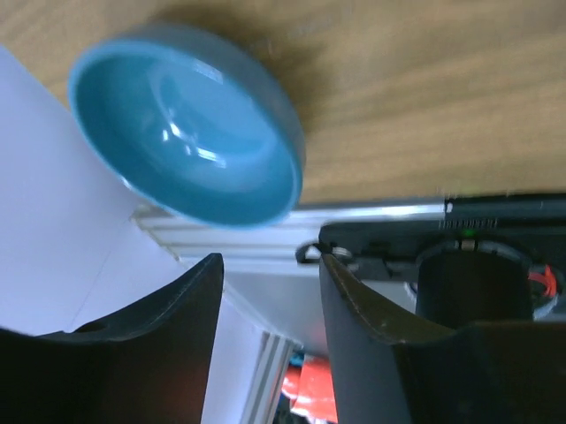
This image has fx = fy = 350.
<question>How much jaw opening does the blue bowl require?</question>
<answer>The real width of the blue bowl is roughly 104 mm.</answer>
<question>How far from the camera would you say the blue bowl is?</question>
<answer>The blue bowl sits 198 mm from the camera.</answer>
